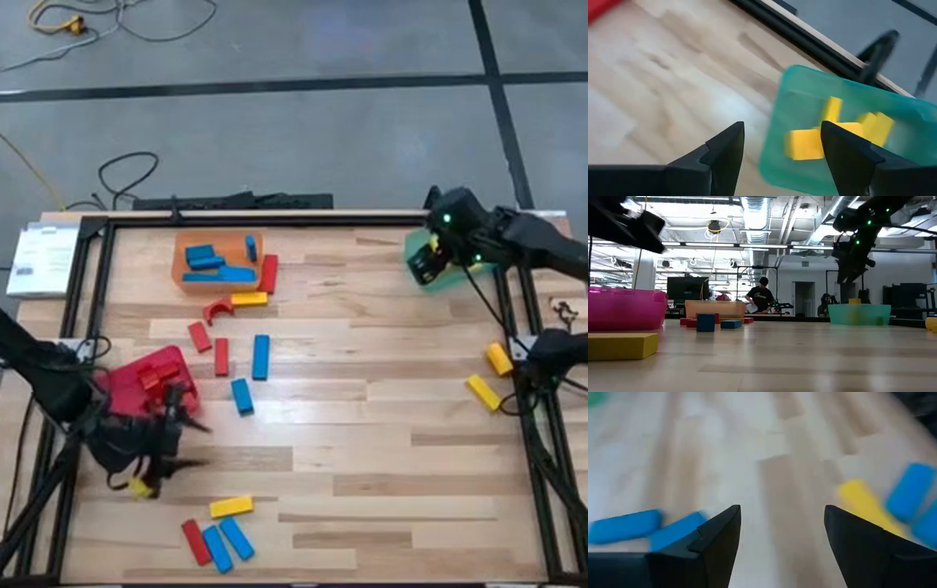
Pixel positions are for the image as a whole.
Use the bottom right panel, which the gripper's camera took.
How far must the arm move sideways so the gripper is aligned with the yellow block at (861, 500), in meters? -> 0.091 to the right
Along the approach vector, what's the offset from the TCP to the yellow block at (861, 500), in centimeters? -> 9.2
